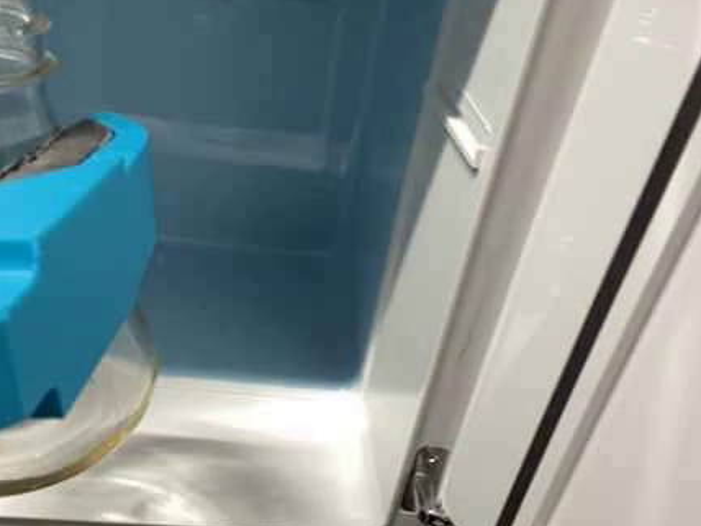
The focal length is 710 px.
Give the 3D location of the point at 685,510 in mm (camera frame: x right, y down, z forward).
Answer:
(82, 61, 183)

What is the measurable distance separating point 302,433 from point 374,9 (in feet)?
0.724

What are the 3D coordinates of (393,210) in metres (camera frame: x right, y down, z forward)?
(0.019, -0.023, 0.317)

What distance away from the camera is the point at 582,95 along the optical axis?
188mm

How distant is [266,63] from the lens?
1.276 feet

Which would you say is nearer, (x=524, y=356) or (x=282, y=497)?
(x=524, y=356)

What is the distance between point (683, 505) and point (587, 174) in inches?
3.38

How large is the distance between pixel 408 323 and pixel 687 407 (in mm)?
120

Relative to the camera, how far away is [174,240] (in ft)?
1.453

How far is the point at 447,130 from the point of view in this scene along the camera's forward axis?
244mm

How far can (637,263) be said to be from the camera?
17.9 cm

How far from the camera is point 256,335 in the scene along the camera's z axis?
0.382 m

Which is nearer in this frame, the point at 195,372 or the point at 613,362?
the point at 613,362

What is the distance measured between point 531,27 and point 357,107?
0.221 metres

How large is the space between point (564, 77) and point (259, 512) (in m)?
0.201

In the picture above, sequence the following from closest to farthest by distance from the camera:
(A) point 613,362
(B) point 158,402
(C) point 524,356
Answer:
(A) point 613,362, (C) point 524,356, (B) point 158,402

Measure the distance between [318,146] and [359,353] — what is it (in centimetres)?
13.2

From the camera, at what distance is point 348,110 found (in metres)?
0.407

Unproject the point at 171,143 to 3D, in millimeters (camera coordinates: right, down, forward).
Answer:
(-104, -69, 409)

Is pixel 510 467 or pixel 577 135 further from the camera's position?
pixel 510 467

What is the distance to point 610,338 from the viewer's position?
0.188 meters

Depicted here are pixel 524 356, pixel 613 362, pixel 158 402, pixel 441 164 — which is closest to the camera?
pixel 613 362

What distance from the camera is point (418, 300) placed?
10.73 inches
